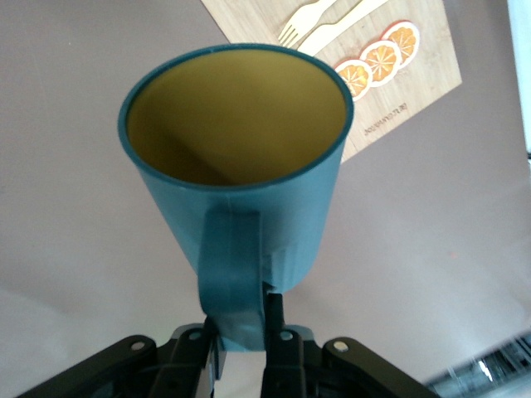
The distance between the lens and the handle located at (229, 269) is 3.5 in.
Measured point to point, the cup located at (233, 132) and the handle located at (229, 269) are 3.7 in apart.
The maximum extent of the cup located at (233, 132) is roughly 4.3 in.
